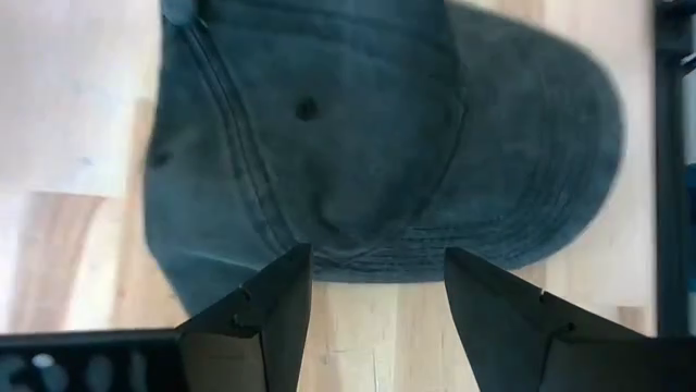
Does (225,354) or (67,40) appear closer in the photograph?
(225,354)

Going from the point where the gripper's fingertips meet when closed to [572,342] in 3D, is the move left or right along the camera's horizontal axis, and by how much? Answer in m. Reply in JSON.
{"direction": "right", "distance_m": 0.026}

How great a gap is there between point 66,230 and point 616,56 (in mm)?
309

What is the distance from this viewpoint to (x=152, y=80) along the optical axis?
0.173 meters

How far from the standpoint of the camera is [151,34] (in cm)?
17.6

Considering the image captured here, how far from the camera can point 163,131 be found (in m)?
0.166

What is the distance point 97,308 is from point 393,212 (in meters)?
0.146

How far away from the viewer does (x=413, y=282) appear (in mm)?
180

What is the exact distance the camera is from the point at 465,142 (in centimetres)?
18.2

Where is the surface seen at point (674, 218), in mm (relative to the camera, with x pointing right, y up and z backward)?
(186, -11, -200)

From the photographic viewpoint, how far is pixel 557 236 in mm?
187

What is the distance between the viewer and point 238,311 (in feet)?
0.211

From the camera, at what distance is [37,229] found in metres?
0.161

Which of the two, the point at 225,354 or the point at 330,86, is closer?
the point at 225,354

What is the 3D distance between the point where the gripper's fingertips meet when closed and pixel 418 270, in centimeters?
7.3

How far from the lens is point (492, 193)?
0.182 metres

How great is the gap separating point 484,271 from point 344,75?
128 millimetres

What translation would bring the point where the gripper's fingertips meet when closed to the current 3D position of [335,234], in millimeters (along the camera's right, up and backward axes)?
(-18, 2, -62)

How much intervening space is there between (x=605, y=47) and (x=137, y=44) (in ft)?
0.850

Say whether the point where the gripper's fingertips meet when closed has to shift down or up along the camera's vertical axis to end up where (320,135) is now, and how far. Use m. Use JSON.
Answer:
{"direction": "up", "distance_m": 0.051}

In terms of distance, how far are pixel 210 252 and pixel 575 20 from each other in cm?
24.0

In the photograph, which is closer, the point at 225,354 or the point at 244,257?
the point at 225,354

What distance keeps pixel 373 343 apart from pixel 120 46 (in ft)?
0.638

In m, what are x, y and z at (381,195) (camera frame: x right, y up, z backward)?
(0.015, 0.002, -0.176)

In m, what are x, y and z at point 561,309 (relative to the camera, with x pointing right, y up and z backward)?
(0.041, -0.022, -0.068)
